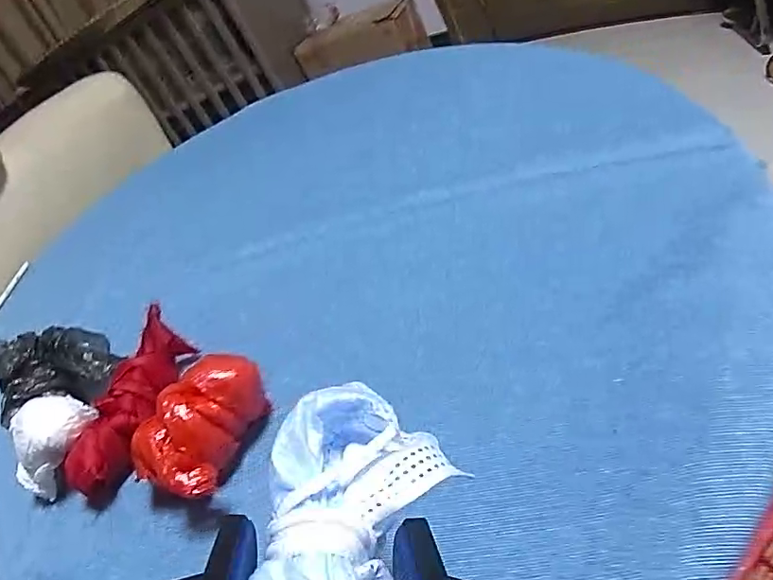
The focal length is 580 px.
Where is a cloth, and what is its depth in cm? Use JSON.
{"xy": [569, 280], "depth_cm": 25.6}
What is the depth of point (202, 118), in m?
2.152
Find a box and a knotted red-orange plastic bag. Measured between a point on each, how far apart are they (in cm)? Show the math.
Box: at (390, 28), depth ≈ 187.9 cm
Knotted red-orange plastic bag: at (184, 447), depth ≈ 25.5 cm
Difference across the image ≈ 136.7 cm
Depth difference = 187.9 - 25.5 = 162.4 cm
Straight-line distance = √(difference across the image² + depth difference²) = √(136.7² + 162.4²) = 212.3 cm
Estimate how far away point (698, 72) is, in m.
1.420
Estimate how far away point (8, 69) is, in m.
2.705
